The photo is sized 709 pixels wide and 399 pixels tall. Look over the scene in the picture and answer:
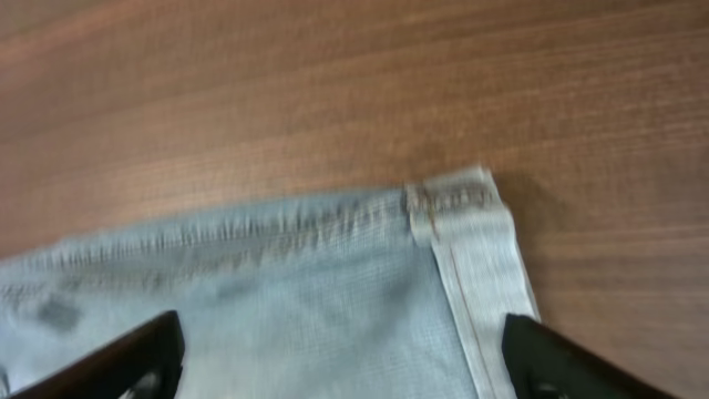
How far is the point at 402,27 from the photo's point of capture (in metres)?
0.198

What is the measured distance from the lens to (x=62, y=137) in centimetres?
26.9

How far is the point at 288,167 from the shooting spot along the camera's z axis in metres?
0.209

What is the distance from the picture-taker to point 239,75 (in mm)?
227

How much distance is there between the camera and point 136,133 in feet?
0.811

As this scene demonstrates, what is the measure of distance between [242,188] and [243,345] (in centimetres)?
9.0

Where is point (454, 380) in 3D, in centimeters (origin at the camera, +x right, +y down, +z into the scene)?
(4.9, 8.6, 16.9)

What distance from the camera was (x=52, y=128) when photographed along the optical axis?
27.4 cm

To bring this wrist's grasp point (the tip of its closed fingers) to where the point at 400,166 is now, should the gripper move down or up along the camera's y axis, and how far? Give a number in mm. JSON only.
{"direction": "up", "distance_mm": 51}

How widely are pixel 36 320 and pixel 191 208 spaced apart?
0.150 meters

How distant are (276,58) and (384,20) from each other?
2.72 inches

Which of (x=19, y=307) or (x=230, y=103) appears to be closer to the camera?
(x=230, y=103)

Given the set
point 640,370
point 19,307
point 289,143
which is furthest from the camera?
point 19,307

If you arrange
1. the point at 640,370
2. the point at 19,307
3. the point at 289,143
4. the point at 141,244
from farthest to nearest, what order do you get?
1. the point at 19,307
2. the point at 141,244
3. the point at 289,143
4. the point at 640,370

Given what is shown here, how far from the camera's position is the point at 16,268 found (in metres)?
0.267

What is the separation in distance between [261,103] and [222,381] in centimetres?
16.6

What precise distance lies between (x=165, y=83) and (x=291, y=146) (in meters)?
0.111

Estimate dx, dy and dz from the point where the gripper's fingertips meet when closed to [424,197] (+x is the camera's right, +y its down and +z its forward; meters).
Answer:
(0.037, -0.035, 0.085)

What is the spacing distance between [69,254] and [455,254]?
264mm

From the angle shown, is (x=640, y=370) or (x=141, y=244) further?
(x=141, y=244)

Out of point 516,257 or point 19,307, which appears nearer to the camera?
point 516,257

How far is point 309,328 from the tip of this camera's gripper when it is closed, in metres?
0.108

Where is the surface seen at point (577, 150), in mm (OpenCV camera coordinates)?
(105, -22, 165)

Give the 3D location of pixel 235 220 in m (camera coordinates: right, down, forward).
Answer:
(-0.069, 0.013, 0.215)

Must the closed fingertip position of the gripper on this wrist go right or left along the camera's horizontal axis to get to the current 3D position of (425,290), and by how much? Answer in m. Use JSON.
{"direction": "right", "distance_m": 0.037}

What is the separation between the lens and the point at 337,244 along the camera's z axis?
7.64 inches

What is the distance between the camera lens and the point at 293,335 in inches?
7.73
